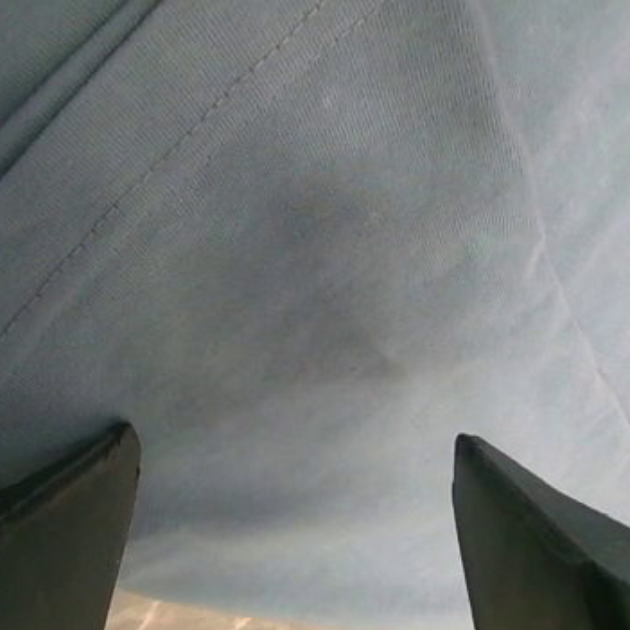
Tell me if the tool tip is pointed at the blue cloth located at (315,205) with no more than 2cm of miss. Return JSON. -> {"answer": false}
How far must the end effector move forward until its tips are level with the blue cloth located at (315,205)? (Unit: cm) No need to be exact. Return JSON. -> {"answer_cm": 4}
